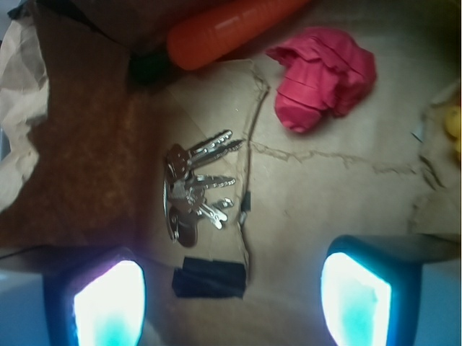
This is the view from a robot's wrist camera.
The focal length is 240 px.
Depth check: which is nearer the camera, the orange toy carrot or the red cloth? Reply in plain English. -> The red cloth.
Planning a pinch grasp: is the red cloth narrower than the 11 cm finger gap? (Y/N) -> Y
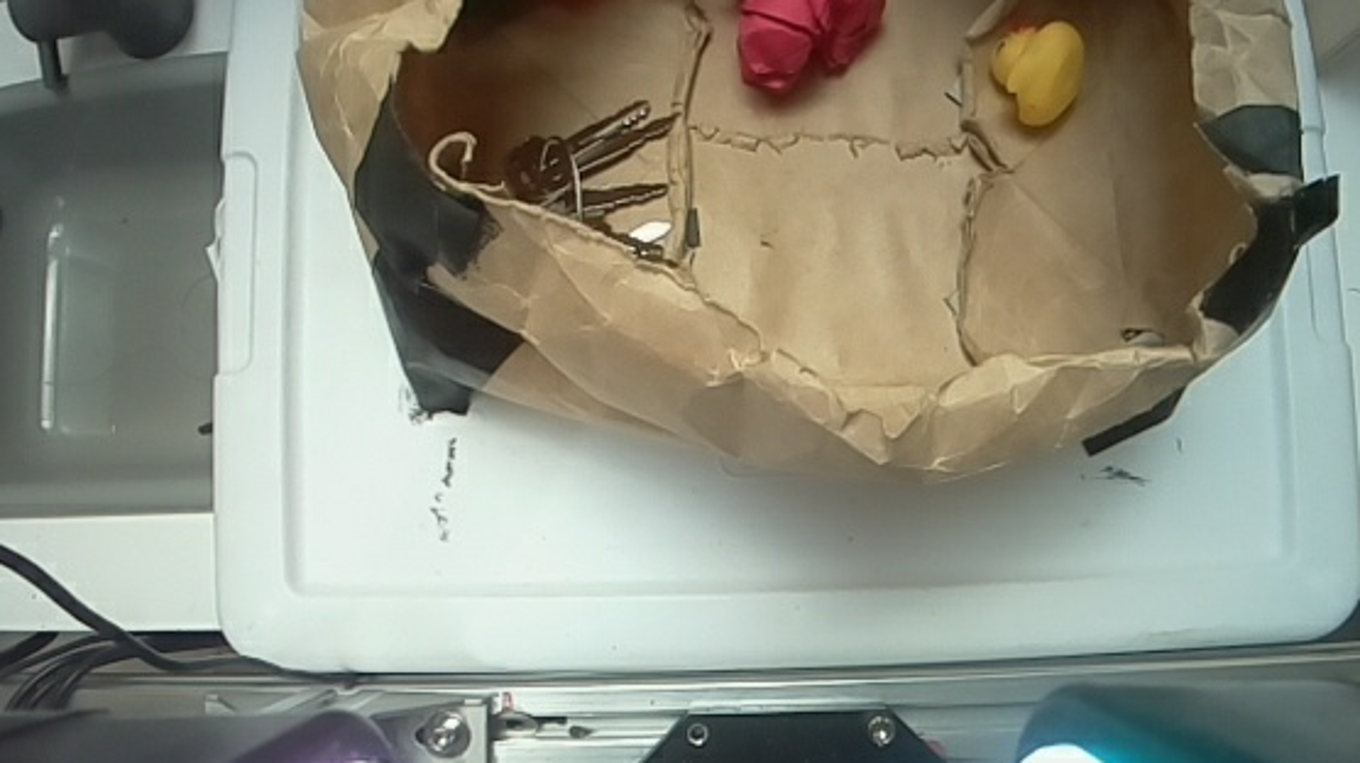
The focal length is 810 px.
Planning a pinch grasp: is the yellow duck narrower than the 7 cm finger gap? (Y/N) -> Y
